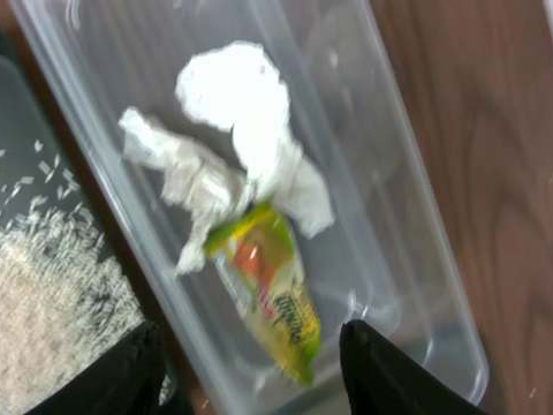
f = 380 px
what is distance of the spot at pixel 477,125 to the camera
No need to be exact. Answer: Close to 32 cm.
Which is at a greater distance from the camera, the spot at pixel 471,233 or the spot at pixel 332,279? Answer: I'd go with the spot at pixel 471,233.
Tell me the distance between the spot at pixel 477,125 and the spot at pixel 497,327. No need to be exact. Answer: I'd say 18 cm.
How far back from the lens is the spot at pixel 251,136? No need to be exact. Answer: Maybe 23 cm.
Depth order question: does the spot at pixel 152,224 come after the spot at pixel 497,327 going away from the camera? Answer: No.
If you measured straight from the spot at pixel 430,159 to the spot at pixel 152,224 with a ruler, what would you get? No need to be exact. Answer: The distance is about 22 cm.
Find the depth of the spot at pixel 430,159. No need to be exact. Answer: I'd say 31 cm.
